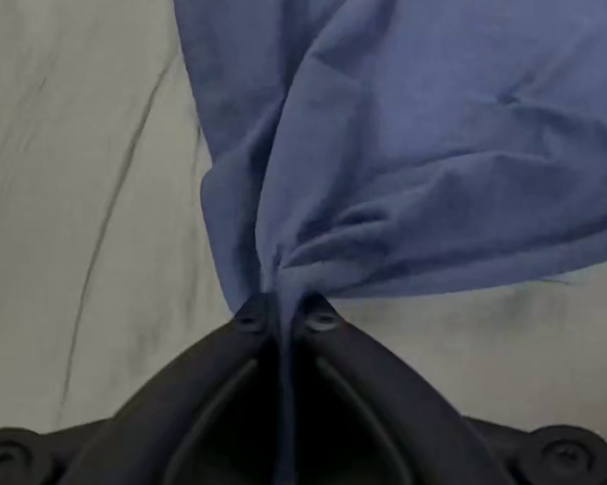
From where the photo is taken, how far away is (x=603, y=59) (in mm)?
190

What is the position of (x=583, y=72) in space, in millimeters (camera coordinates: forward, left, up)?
(188, -171, 89)

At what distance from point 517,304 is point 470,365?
3.4cm

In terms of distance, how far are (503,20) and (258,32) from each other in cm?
14.7

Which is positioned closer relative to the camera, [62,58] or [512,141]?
[512,141]

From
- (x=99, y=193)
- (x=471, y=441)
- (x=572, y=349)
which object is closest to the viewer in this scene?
(x=471, y=441)

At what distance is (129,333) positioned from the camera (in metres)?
0.17

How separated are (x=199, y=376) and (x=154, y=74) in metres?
0.18

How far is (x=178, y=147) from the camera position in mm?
189

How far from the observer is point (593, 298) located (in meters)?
0.16

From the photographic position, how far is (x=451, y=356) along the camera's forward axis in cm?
16.0

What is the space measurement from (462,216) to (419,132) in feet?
0.15

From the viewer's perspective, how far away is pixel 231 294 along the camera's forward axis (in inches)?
6.57

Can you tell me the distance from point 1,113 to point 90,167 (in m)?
0.09

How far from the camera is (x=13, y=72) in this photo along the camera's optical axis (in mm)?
205

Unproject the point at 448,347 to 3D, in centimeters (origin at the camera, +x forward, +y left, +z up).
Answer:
(16.1, -5.9, -4.6)

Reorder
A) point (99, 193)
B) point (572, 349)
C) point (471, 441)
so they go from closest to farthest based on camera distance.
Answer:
point (471, 441), point (572, 349), point (99, 193)

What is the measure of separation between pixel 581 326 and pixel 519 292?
38 mm

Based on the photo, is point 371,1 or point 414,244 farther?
point 371,1

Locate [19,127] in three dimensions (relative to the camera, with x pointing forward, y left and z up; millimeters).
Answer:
(194, 171, 59)

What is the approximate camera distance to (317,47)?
0.19 m

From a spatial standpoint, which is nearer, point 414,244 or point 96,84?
point 414,244

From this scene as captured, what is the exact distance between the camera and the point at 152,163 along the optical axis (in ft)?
0.61
